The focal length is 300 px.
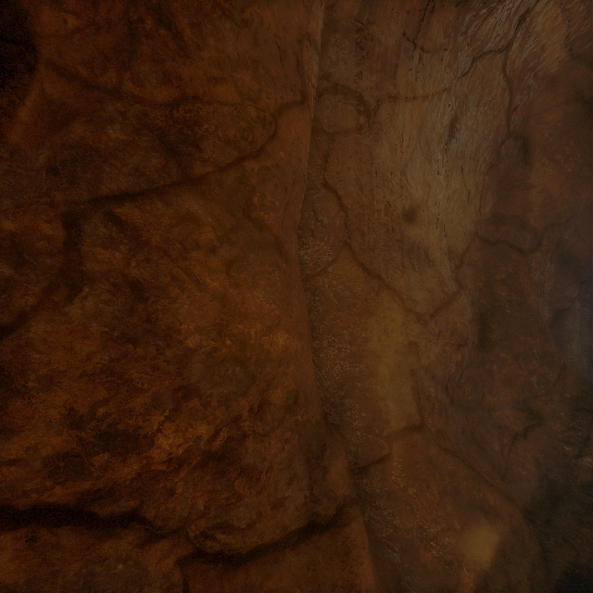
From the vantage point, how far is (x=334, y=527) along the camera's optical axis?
174cm

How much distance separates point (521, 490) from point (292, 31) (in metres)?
4.62

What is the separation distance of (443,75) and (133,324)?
3.20 m

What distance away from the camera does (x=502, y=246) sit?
4211 millimetres

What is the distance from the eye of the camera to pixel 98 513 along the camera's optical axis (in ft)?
3.87

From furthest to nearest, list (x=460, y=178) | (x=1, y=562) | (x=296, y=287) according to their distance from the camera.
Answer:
1. (x=460, y=178)
2. (x=296, y=287)
3. (x=1, y=562)

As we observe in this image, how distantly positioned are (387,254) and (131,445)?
2420 millimetres

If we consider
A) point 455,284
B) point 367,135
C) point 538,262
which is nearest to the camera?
point 367,135

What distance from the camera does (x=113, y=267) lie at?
4.44 ft

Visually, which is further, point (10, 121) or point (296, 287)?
point (296, 287)

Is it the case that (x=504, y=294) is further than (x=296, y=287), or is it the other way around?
(x=504, y=294)

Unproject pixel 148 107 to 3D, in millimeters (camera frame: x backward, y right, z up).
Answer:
(-1450, -723, 922)

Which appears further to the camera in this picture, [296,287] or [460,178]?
[460,178]

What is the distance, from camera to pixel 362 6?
7.03 feet

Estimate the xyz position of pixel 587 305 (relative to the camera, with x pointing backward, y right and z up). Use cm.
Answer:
(-788, 774, -23)

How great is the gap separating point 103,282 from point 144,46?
3.70ft

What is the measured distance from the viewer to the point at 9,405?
3.52 feet

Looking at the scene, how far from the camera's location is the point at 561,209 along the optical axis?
4582mm

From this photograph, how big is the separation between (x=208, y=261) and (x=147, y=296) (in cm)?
38

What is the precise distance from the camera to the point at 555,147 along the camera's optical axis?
4.04 m

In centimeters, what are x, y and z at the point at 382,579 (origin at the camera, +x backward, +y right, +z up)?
(-221, 64, -211)

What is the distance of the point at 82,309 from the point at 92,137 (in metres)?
0.77

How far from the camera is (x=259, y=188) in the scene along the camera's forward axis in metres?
1.91
